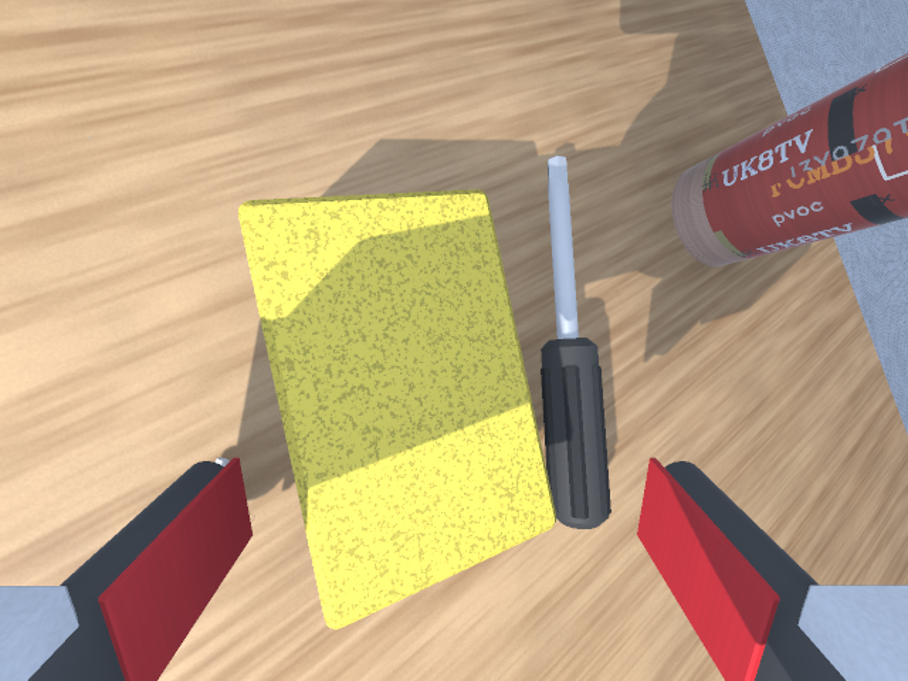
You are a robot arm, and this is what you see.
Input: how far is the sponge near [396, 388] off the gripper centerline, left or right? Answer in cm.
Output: left: 1.1 cm
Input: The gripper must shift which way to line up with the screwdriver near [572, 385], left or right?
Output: right
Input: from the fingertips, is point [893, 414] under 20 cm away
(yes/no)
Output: no
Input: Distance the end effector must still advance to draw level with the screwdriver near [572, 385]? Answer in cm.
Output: 3.7 cm
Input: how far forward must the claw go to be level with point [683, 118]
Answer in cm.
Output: 13.2 cm
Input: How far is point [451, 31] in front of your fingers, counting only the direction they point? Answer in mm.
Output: 90 mm
